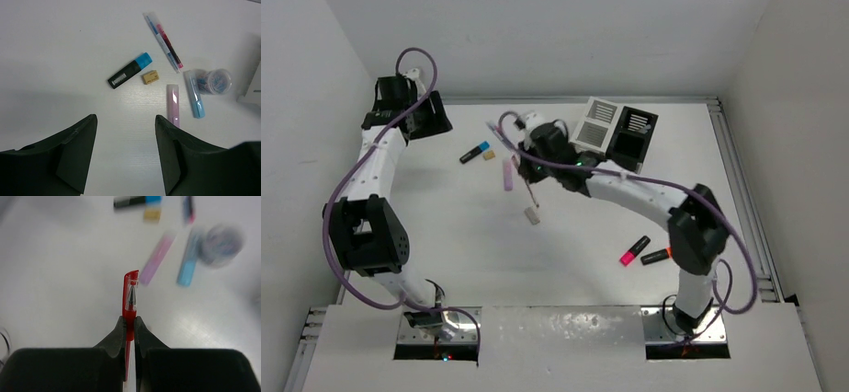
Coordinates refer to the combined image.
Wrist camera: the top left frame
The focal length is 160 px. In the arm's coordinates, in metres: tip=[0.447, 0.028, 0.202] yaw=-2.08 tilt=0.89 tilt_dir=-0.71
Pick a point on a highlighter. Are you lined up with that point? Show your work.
Highlighter: at (129, 70)
Spot straight below the gripper: (107, 106)
Gap right in the image ≈ 0.046 m
Gap up in the image ≈ 0.074 m
Image right, in the arm's axes = (cos(yaw), sin(yaw)) = (cos(-2.08), sin(-2.08)) = (-0.487, -0.873)
Image up, in the arm's axes = (-sin(yaw), cos(yaw)) = (0.873, -0.487)
Move = gap right * image right + gap up * image up = 0.046 * (-0.487, -0.873) + 0.074 * (0.873, -0.487) = (0.042, -0.076) m
Goal = tip + move = (0.447, 0.028) + (0.042, -0.076) = (0.489, -0.048) m
Length of the move = sqrt(0.042^2 + (-0.076)^2) = 0.087 m
Lined up (within 0.02 m)? 0.087 >= 0.02, so no
